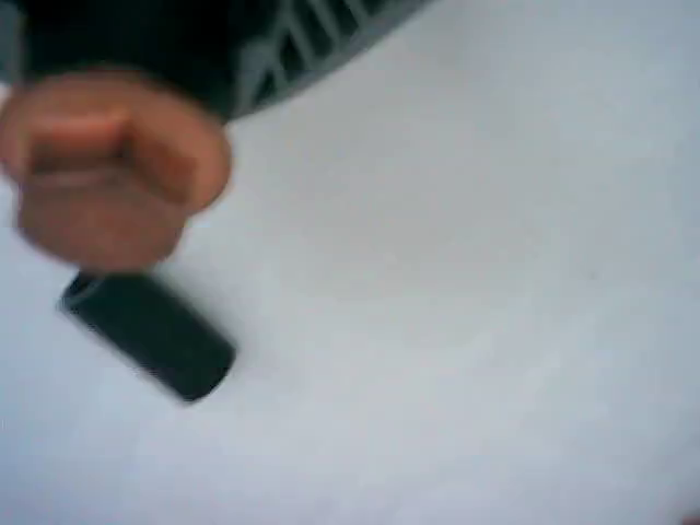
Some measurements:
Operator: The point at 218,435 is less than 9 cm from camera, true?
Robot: No
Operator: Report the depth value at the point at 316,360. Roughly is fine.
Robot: 23 cm
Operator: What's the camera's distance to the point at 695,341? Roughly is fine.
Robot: 23 cm
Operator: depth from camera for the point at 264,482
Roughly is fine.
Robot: 20 cm
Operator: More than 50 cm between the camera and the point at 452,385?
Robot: No
